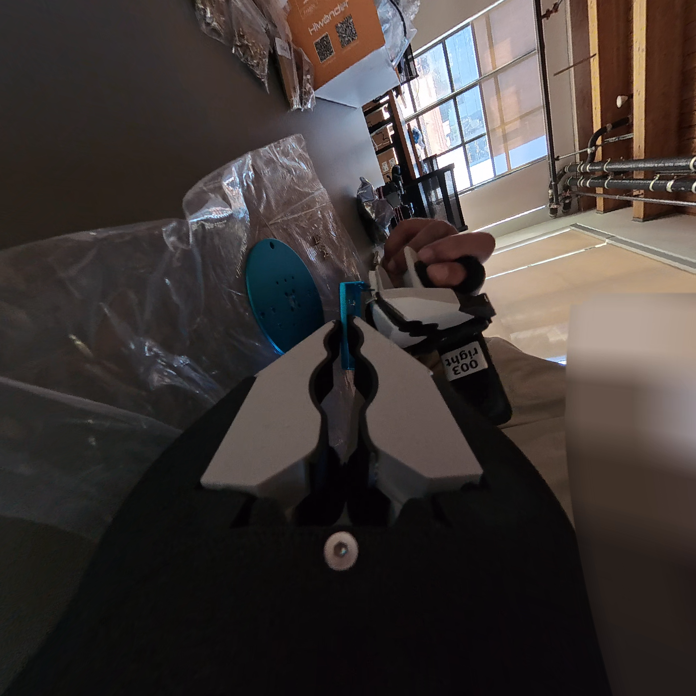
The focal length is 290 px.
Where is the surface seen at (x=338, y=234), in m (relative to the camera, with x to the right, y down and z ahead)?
(-0.009, -0.116, 0.299)

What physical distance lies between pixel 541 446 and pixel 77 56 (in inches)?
16.24

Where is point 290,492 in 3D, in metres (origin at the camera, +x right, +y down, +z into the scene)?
(-0.013, 0.034, 0.068)

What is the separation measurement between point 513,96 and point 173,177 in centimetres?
680.1

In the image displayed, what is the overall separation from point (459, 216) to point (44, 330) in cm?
234.2

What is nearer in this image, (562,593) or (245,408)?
(562,593)

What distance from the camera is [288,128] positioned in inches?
9.69

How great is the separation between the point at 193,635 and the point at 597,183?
18.849 ft

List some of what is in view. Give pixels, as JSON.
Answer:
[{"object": "blue bracket", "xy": [346, 327]}]

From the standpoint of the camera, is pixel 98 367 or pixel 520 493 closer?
pixel 520 493

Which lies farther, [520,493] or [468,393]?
[468,393]

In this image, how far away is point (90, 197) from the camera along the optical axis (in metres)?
0.09

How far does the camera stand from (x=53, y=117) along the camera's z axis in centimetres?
8.9

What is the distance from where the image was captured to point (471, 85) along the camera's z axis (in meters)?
4.85

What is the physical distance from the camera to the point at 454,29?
4.54 m

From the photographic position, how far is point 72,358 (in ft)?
0.26

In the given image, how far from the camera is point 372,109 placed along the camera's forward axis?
344.2 cm

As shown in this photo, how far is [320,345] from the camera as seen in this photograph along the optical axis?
0.362 feet
